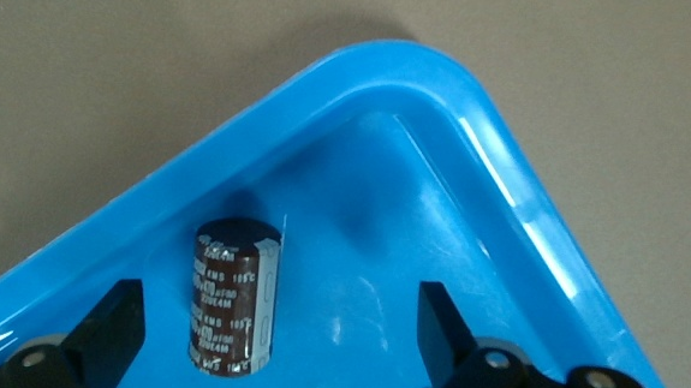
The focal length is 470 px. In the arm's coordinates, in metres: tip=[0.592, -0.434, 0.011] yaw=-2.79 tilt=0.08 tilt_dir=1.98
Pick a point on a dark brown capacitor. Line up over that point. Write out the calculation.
Dark brown capacitor: at (236, 296)
Where the gripper would land: (281, 306)
Offset right in the image ≈ -0.014 m
Offset up in the image ≈ 0.012 m
Image right, in the arm's axes = (cos(yaw), sin(yaw)) = (cos(-2.79), sin(-2.79)) = (-0.939, -0.344)
Image up, in the arm's axes = (-sin(yaw), cos(yaw)) = (0.344, -0.939)
Move = offset right × image right + offset up × image up = -0.014 × (-0.939, -0.344) + 0.012 × (0.344, -0.939) = (0.017, -0.006) m
New position = tip + move = (0.592, -0.434) + (0.017, -0.006) = (0.609, -0.440) m
Distance to move = √(0.017² + (-0.006)²) = 0.018 m
Lined up before moving (within 0.02 m)? 0.018 < 0.02, so yes
